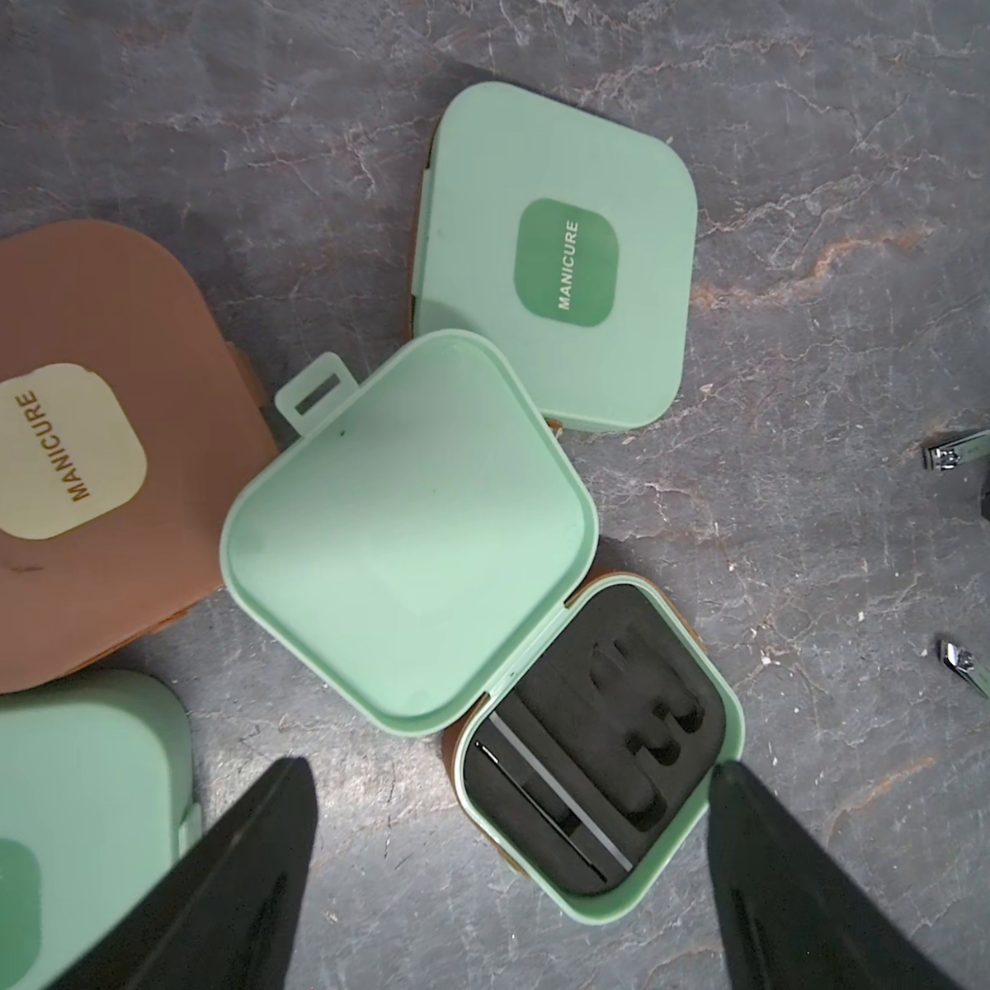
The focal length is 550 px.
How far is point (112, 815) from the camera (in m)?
0.157
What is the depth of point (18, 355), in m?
0.149
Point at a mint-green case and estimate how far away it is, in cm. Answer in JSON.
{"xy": [557, 224], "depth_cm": 19.9}
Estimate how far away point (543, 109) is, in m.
0.196
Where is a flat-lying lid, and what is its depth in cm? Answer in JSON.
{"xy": [413, 538], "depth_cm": 18.3}
